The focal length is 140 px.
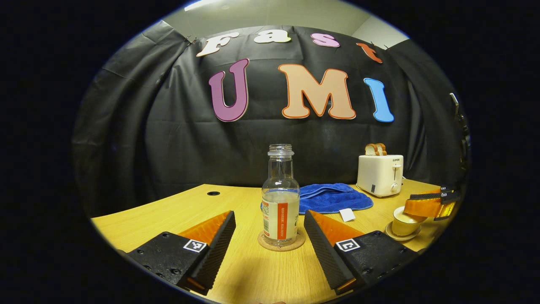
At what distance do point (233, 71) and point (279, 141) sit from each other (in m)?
0.468

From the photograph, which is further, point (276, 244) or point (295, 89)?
point (295, 89)

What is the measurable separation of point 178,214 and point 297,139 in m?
0.508

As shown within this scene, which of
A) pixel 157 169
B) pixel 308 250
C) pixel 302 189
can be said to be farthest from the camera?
pixel 157 169

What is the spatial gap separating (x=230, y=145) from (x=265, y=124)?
18.6cm

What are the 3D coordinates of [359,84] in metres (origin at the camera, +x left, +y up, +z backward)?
(-0.469, 0.420, -0.496)

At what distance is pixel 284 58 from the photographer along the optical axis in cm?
51.2

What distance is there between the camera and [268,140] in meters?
0.549

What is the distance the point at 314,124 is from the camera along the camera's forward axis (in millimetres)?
526

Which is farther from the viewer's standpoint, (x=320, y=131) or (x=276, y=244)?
(x=320, y=131)

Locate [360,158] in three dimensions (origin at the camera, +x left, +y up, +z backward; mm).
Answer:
(-384, -19, -481)

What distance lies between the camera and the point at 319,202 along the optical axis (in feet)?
1.138

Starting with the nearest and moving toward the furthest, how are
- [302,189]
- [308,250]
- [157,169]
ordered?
[308,250] < [302,189] < [157,169]

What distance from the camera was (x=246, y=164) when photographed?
57.4 cm

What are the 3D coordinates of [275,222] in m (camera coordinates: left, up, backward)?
(-0.008, -0.109, -0.172)

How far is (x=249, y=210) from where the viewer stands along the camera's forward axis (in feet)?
1.108

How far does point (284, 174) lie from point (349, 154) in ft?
1.555

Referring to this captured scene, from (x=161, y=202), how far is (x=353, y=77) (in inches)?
40.91

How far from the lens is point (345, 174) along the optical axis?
1.747 feet

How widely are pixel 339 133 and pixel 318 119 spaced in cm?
11.6

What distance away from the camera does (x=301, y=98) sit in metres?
0.519

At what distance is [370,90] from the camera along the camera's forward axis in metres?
0.488

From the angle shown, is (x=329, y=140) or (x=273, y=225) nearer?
(x=273, y=225)
